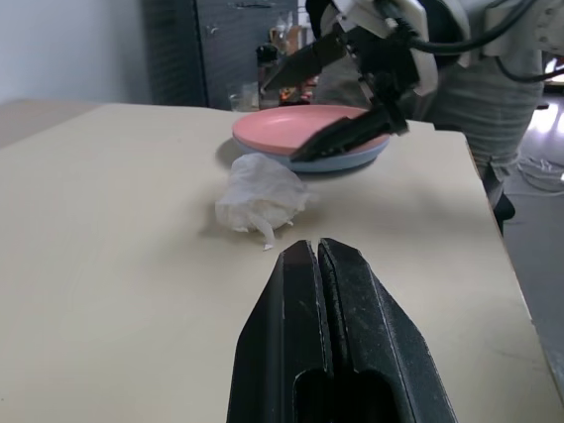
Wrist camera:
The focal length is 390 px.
what depth is the spot at pixel (425, 249) at
Answer:
0.292 m.
The spot at pixel (409, 178) vs the spot at pixel (377, 296), which is nearer the lens?
Answer:
The spot at pixel (377, 296).
Does the spot at pixel (342, 15) lie beyond 0.1 m of the camera? Return a boolean.
Answer:
True
The spot at pixel (538, 421) closer than the spot at pixel (356, 162)? Return a boolean.
Answer:
True
How much distance separates the camera from the spot at pixel (256, 122)?
Answer:
0.523 m.
Give an estimate of the distance between the spot at pixel (256, 122) and the spot at pixel (425, 249).
Answer:
0.308 m.
